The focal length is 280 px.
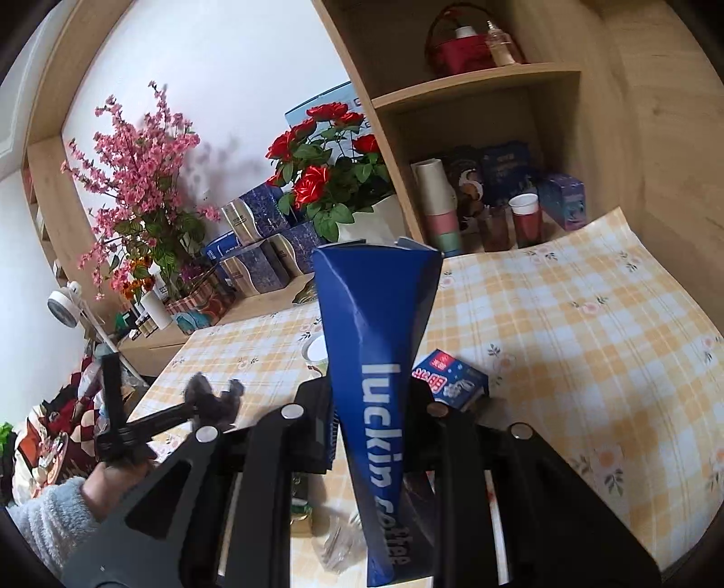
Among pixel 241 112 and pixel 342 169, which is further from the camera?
pixel 241 112

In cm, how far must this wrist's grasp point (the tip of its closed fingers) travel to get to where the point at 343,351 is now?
6.6

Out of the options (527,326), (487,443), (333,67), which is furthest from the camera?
(333,67)

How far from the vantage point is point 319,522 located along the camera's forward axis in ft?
0.69

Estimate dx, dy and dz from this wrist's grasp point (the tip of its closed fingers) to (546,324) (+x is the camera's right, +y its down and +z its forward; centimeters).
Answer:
(24.9, 1.0, 18.9)

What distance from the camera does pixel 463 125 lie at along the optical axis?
2.100 feet

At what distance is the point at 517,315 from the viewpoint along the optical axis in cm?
35.2

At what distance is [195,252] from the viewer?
1079mm

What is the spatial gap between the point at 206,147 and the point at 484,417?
118.8cm

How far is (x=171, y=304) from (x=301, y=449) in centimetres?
100.7

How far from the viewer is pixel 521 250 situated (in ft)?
1.60

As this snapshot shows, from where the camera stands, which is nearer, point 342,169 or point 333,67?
point 342,169

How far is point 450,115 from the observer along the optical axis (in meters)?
0.63

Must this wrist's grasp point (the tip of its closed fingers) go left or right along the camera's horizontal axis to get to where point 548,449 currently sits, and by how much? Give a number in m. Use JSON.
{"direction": "right", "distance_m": 0.048}

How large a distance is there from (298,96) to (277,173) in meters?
0.41

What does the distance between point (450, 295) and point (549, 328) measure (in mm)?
186

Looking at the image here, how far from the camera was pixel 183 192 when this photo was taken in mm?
1005

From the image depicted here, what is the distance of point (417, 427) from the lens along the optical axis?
72 mm

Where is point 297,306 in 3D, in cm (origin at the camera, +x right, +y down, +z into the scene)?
(-15.4, 3.9, 65.0)

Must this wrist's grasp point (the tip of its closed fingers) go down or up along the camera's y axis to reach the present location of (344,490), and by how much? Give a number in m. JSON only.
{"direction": "down", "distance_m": 0.174}

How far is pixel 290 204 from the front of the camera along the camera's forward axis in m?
0.53

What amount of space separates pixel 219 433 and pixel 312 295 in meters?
0.67

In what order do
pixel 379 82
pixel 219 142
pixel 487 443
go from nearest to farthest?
pixel 487 443 < pixel 379 82 < pixel 219 142

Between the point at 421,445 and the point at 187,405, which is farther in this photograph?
the point at 187,405

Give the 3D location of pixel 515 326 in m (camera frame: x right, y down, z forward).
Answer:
(0.209, 0.050, 0.339)

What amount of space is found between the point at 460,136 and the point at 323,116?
413 millimetres

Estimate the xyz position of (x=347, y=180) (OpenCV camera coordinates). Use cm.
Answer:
(-2.8, -20.7, 49.7)
